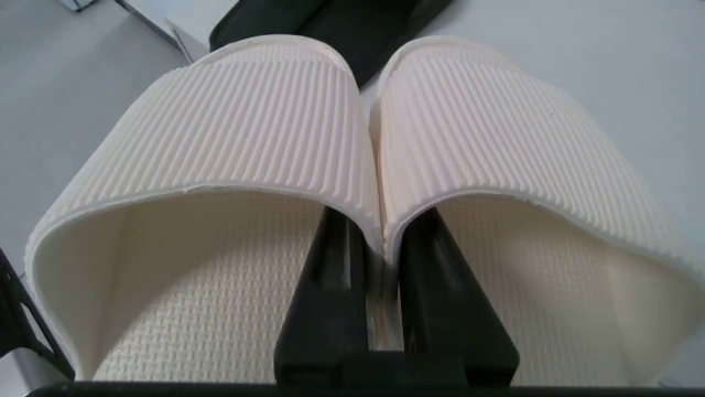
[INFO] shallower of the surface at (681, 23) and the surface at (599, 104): surface at (599, 104)
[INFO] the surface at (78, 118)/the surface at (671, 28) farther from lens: surface at (78, 118)
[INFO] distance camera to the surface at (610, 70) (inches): 11.5
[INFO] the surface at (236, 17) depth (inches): 13.0
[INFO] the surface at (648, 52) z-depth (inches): 11.9
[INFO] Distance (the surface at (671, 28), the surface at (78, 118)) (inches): 70.8
